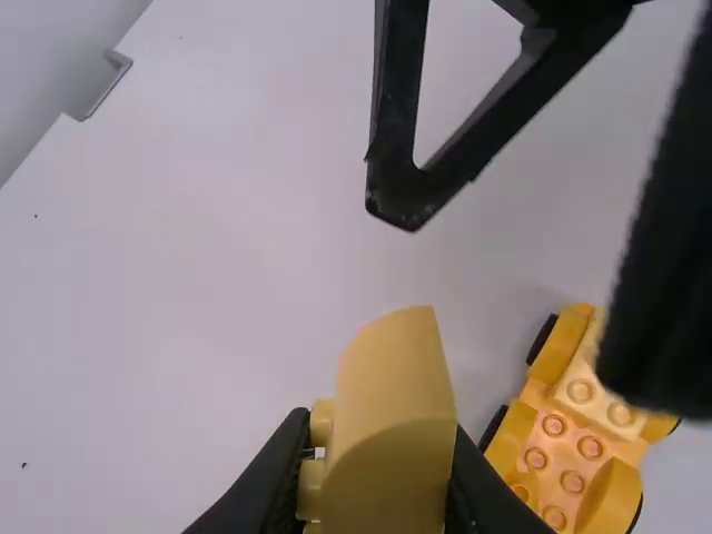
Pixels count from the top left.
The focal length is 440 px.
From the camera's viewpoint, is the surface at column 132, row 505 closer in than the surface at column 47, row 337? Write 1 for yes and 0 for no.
1
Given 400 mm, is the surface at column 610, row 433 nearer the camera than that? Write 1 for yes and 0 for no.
1
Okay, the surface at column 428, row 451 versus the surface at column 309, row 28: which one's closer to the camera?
surface at column 428, row 451
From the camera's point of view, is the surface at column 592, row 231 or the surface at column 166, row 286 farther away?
surface at column 166, row 286
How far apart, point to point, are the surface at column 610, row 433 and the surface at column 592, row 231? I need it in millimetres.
103
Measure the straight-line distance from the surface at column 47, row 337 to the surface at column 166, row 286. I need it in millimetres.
92
